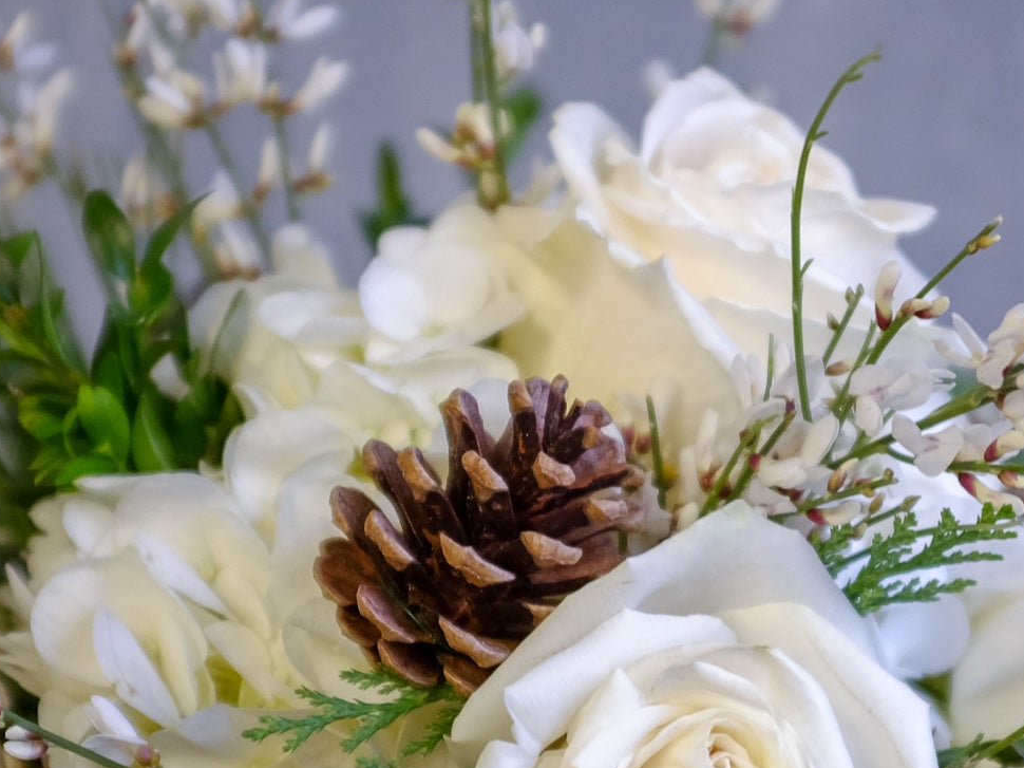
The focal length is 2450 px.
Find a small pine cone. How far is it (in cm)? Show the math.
Location: (478, 535)
Edges: (348, 635), (612, 431)
Span in pixels = √((612 − 348)² + (635 − 431)²) = 334 px
Actual span ≈ 5.3 cm
Depth = focal length × actual span ÷ span in pixels = 2450 × 5.3 ÷ 334 = 38.9 cm
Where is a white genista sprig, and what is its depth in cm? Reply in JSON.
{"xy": [223, 86], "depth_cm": 50.7}
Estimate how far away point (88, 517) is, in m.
0.443
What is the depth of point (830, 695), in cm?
39.0
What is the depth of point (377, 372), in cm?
43.9
